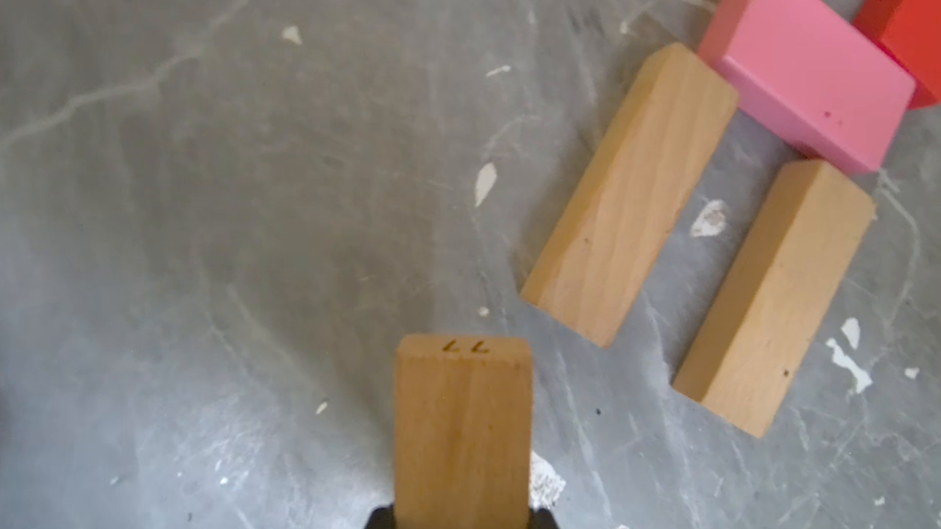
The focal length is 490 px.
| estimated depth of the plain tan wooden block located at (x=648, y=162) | 12.8 cm. |
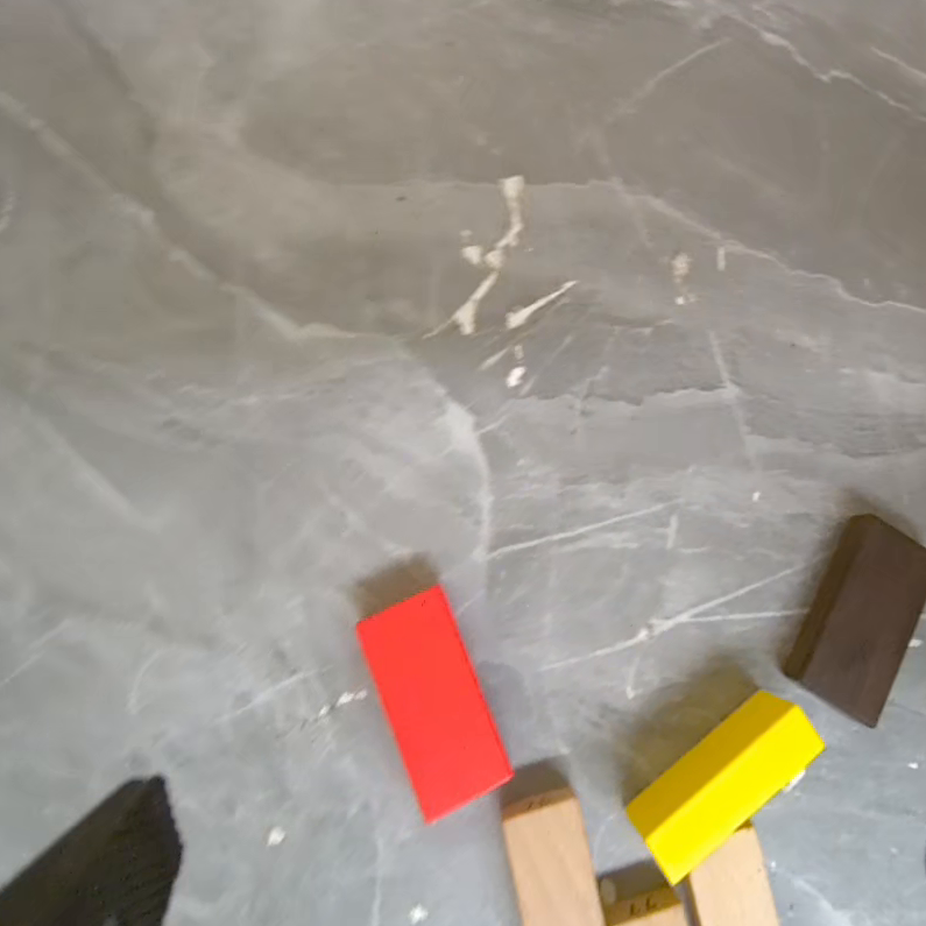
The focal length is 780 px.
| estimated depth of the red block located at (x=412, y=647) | 24.5 cm. |
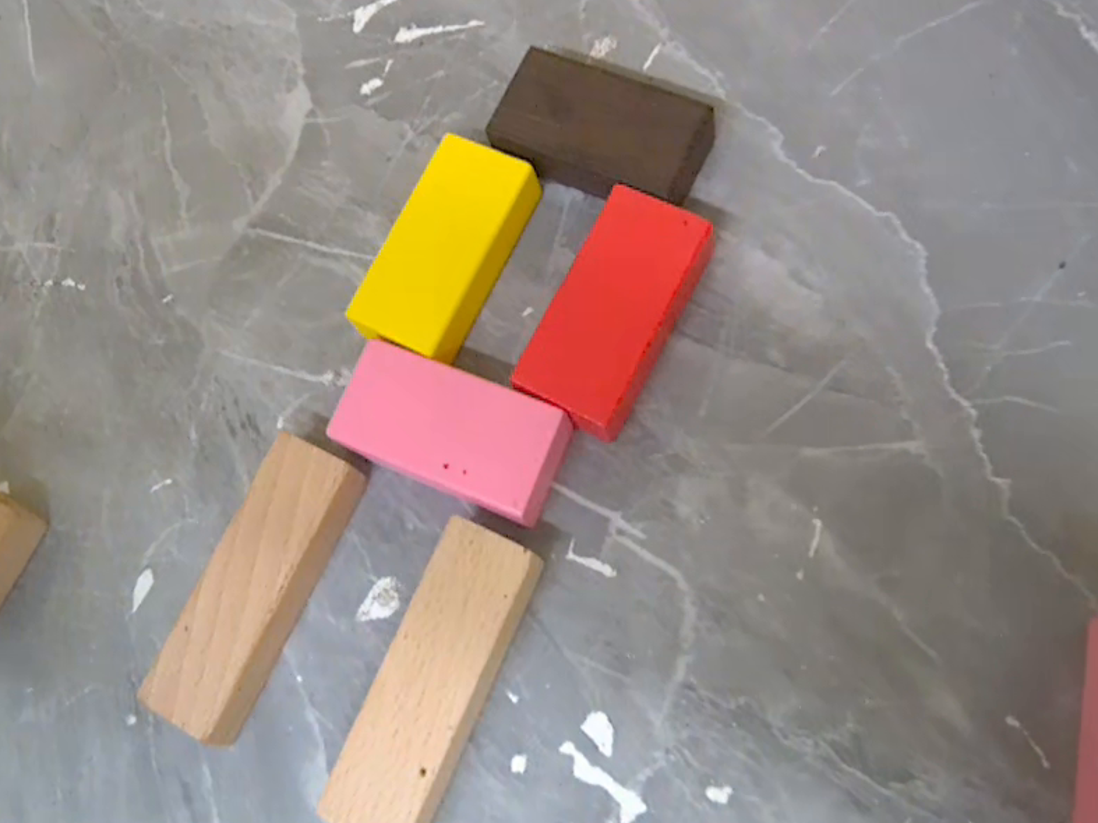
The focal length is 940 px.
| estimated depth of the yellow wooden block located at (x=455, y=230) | 26.5 cm. |
